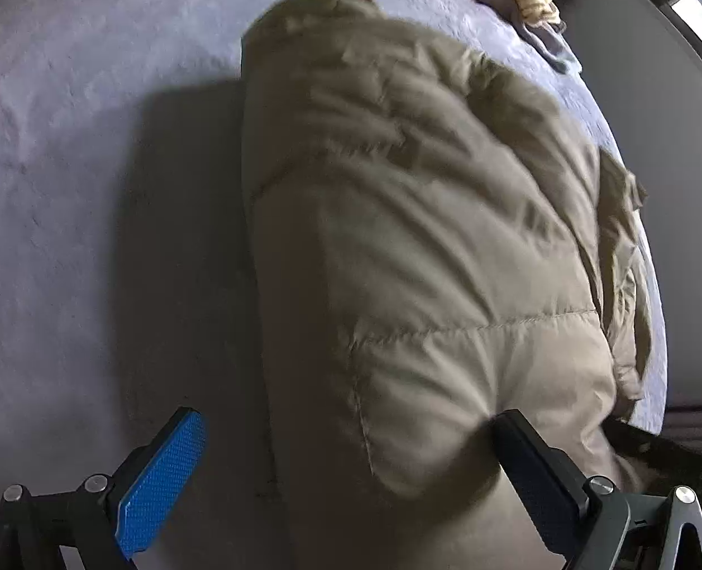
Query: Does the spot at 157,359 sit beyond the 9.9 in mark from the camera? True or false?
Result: false
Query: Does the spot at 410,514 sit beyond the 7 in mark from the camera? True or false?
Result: false
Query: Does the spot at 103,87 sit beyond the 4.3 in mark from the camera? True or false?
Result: true
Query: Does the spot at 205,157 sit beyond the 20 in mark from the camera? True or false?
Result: false
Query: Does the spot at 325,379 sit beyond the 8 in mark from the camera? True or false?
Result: false
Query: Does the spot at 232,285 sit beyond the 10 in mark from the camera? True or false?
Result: false
